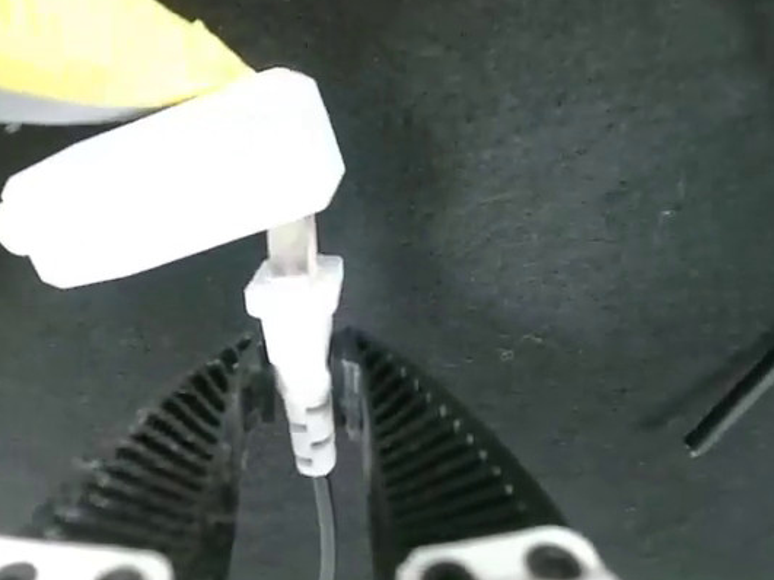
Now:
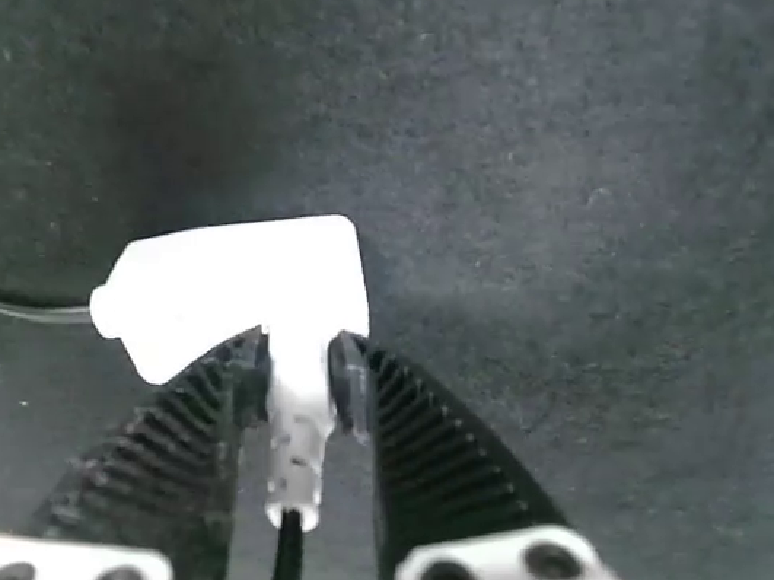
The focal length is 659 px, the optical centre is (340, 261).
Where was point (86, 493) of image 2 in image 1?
on the gripper
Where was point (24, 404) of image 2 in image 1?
out of view
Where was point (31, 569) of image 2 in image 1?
on the gripper
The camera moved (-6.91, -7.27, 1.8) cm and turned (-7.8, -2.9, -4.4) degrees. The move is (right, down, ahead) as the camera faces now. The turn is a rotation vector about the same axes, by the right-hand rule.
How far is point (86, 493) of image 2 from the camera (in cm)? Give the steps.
Same point in image 1: it moves with the camera, so can't triangulate
Depth by eye ≈ 8.6 cm
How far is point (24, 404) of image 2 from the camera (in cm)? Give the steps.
Same point in image 1: out of view, so can't triangulate
Depth by eye ≈ 16.6 cm
